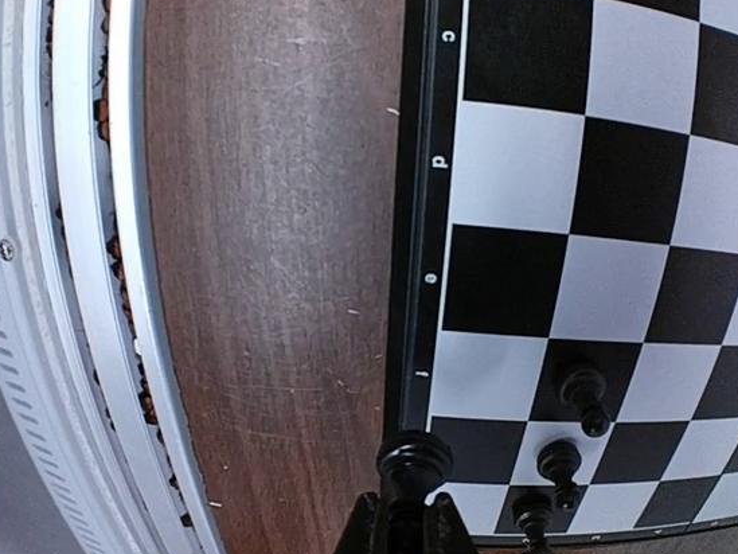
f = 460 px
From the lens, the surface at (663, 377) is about 12 centimetres away.
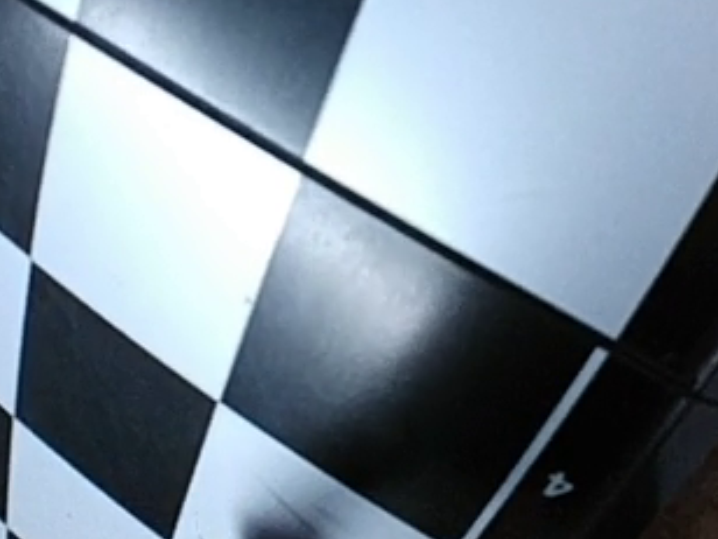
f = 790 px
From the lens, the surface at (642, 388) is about 7 centimetres away.
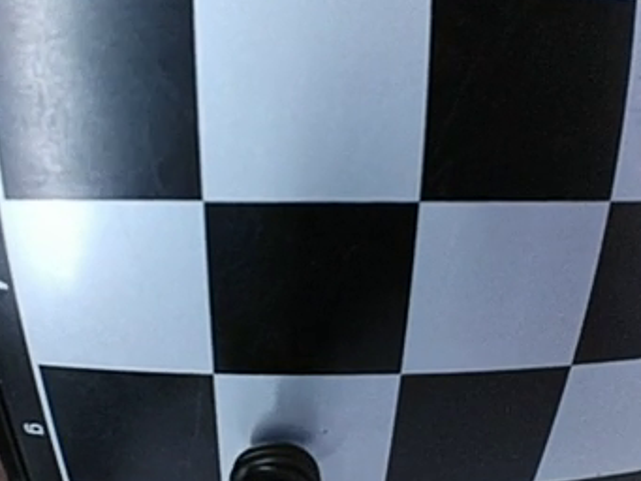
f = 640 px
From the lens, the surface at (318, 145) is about 9 centimetres away.
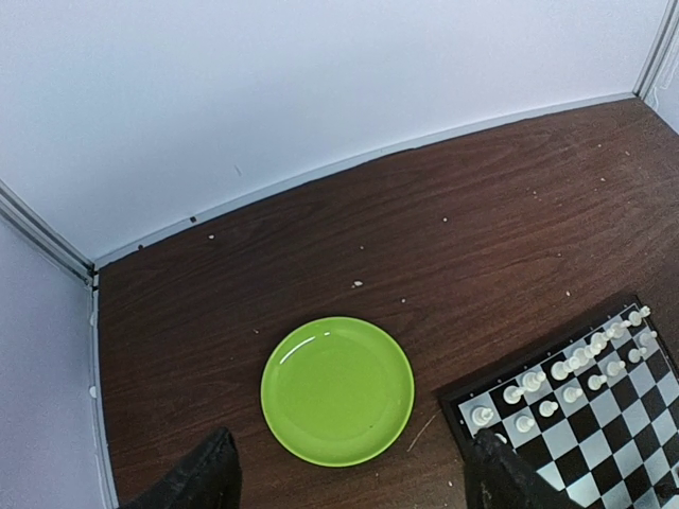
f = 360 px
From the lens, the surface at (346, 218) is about 45 centimetres away.
